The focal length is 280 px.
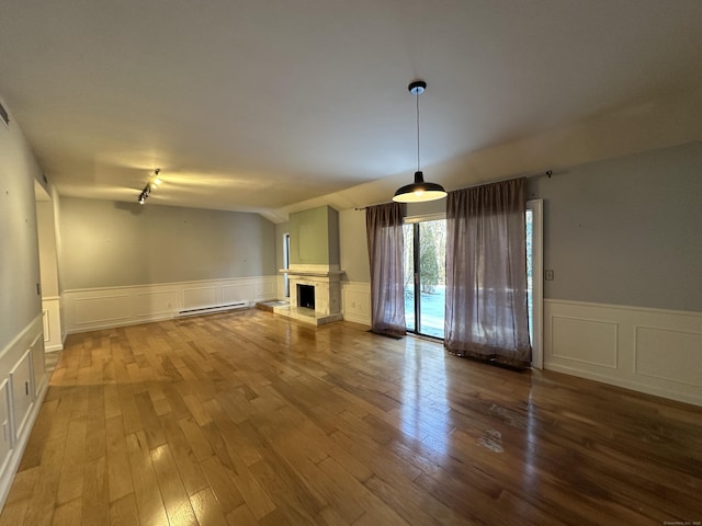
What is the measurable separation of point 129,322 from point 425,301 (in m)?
6.33

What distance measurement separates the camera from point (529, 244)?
352cm

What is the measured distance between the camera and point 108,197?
18.4 feet

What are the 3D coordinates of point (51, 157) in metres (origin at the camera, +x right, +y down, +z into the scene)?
(-3.58, -1.26, 3.29)

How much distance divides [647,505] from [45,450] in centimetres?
411

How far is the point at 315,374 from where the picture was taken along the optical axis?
3426 mm

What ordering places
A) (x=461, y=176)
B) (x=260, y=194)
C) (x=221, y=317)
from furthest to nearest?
(x=221, y=317) → (x=260, y=194) → (x=461, y=176)

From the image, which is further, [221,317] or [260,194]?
[221,317]

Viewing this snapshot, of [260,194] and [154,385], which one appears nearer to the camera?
[154,385]

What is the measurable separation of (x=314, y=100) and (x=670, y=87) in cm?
267

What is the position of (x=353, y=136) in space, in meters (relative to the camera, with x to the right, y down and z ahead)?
(0.03, -1.33, 2.90)

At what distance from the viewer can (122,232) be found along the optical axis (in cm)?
600

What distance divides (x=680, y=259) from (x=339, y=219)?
5.03 m

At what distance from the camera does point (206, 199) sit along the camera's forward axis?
6.00m

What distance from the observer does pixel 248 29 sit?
4.85 feet

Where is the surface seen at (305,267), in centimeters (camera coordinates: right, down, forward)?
(-111, 12, 675)

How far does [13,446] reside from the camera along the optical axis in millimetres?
1983

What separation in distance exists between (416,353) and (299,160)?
318cm

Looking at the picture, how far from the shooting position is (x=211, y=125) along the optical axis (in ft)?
8.46

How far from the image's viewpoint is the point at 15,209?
2.39 m

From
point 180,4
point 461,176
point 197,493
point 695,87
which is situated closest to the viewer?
point 180,4

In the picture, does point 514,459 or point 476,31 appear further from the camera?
point 514,459

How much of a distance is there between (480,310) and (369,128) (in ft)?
9.23
